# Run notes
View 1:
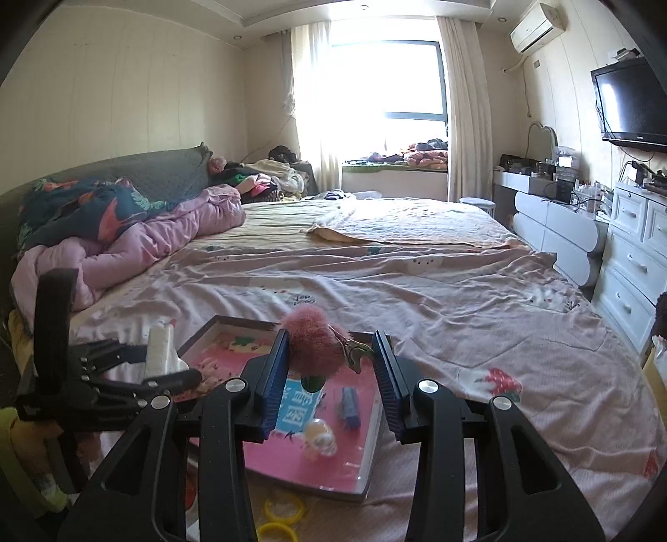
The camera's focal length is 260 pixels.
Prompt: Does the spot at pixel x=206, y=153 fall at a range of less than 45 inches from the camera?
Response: No.

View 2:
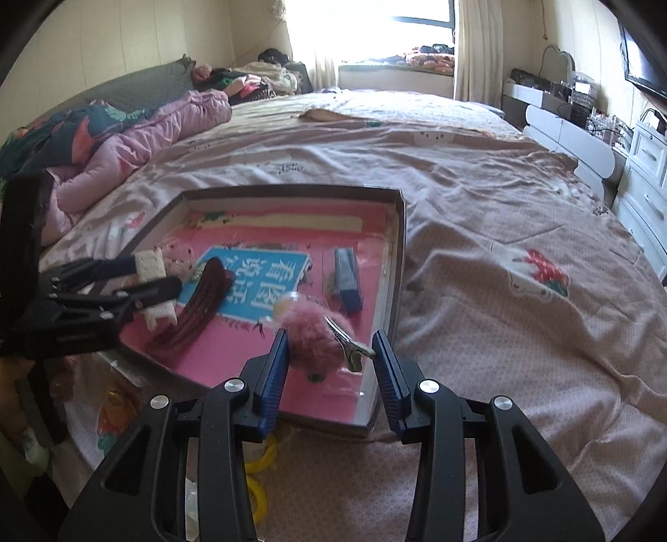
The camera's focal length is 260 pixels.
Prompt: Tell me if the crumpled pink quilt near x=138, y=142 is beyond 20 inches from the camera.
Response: Yes.

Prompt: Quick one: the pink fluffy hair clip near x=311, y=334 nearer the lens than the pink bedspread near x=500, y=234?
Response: Yes.

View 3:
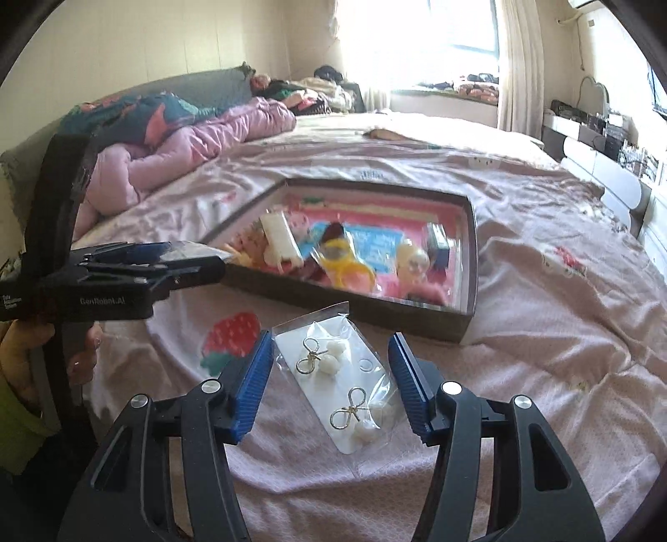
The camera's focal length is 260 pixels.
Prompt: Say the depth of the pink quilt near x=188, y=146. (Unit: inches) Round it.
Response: 29 inches.

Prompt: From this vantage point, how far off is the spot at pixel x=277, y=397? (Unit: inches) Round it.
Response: 6 inches.

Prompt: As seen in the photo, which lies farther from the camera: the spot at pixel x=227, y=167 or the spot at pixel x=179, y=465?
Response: The spot at pixel x=227, y=167.

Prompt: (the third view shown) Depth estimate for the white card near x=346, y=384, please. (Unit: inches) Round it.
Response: 4 inches.

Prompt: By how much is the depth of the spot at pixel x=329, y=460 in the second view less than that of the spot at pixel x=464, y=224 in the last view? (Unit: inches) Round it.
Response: 7 inches.

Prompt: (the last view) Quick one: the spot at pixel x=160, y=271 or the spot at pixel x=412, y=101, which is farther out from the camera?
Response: The spot at pixel x=412, y=101.

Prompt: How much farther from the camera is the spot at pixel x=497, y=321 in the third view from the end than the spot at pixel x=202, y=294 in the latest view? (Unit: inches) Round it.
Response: 5 inches.

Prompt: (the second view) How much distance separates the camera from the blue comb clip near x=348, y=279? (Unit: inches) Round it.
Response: 7 inches.

